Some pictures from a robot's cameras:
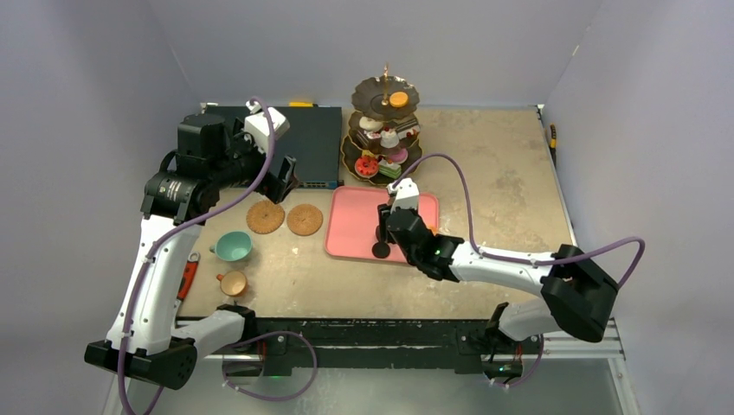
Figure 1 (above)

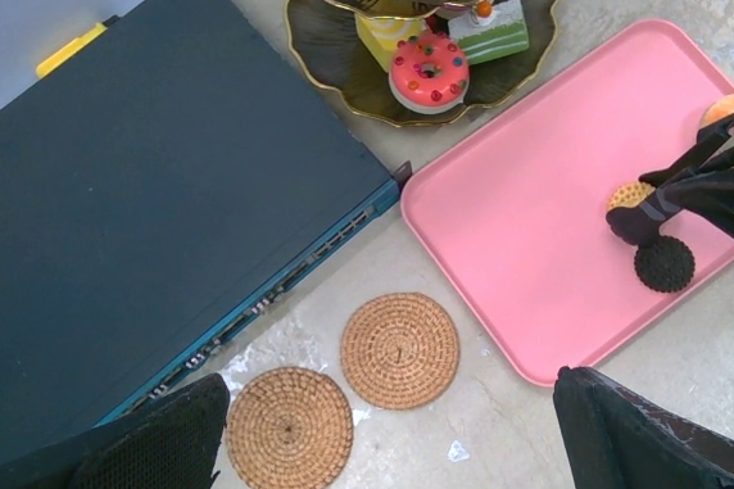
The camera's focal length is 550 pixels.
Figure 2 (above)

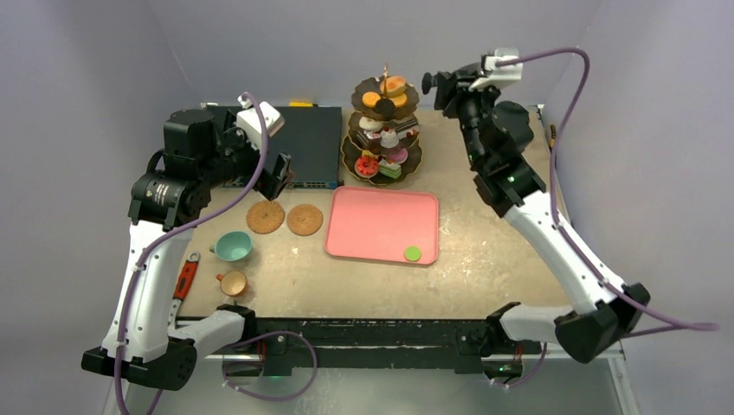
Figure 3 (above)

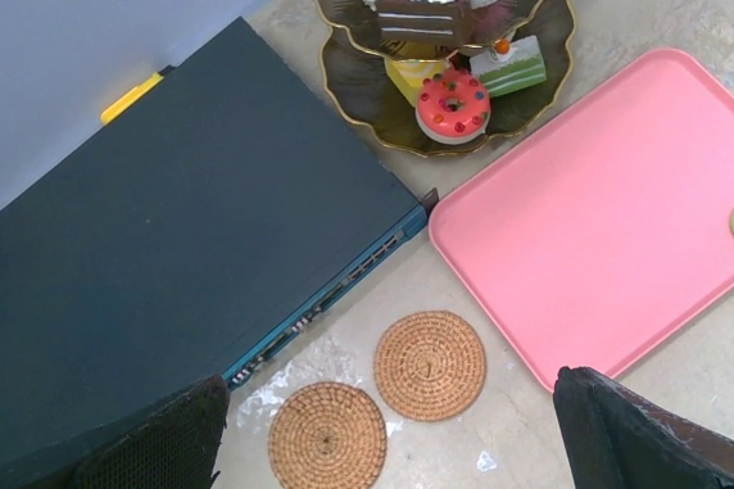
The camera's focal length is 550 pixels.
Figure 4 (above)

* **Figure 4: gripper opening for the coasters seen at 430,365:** 10.0 cm.
